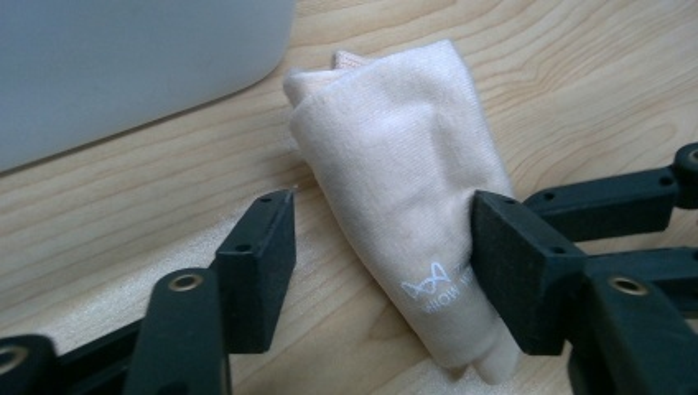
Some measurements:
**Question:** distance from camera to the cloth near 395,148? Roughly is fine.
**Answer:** 96 mm

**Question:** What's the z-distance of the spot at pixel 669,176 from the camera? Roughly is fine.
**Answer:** 99 mm

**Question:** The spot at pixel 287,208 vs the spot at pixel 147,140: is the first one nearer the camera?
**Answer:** yes

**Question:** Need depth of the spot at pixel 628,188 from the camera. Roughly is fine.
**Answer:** 100 mm

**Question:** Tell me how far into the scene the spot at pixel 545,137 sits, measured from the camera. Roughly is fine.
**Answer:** 161 mm

